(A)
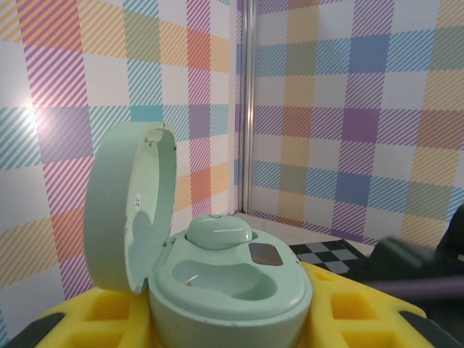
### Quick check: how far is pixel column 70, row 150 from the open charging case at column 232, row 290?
50.1 cm or so.

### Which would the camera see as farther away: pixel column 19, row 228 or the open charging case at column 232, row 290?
Pixel column 19, row 228 is further.

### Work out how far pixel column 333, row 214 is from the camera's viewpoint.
Around 84.1 cm.

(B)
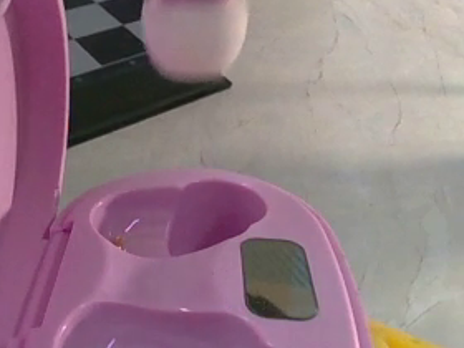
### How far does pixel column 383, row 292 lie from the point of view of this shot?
Maybe 35.3 cm.

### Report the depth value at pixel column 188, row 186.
That's 9.6 cm.

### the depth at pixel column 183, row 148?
The camera is 42.6 cm from pixel column 183, row 148.

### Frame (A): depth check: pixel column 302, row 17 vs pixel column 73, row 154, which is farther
Looks like pixel column 302, row 17.

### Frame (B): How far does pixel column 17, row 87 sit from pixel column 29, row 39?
Close to 0.8 cm.

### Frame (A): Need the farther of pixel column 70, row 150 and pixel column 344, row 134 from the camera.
Pixel column 344, row 134 sits farther back.

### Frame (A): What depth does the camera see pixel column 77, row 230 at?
It's 50.9 cm away.

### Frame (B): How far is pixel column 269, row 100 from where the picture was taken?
Depth: 47.7 cm.

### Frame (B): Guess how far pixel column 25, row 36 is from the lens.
Somewhere near 8.9 cm.

